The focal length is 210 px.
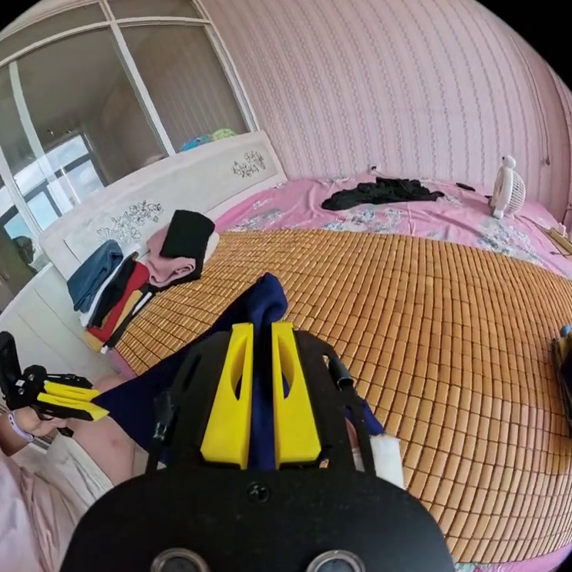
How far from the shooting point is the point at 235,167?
1.58 m

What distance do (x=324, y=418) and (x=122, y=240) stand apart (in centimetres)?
135.6

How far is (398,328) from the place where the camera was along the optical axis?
0.47 metres

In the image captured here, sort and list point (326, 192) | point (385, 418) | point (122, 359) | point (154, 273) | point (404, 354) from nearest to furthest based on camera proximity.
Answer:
point (385, 418) → point (404, 354) → point (122, 359) → point (154, 273) → point (326, 192)

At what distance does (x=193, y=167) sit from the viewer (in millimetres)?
1314

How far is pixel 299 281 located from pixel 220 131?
174.3 centimetres

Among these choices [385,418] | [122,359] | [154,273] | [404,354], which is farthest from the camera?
[154,273]

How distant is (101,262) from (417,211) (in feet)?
4.58

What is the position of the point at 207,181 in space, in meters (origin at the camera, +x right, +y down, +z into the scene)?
(-0.534, -0.766, 1.409)

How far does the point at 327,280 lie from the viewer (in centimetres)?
66.6

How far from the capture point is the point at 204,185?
139.5cm

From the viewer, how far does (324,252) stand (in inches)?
31.69

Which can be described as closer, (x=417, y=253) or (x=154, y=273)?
(x=417, y=253)

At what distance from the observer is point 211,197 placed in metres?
1.44

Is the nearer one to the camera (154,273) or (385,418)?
(385,418)

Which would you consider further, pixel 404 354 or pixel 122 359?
pixel 122 359

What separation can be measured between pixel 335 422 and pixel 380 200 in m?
1.26

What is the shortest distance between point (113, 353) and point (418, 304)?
1.06 metres

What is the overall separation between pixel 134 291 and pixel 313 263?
732 millimetres

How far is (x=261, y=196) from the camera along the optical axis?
1733 mm

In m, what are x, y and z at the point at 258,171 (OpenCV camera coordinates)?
(-0.214, -1.010, 1.774)

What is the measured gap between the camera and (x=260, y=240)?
103.2 cm

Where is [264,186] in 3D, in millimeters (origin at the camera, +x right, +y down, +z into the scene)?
(-175, -881, 1828)
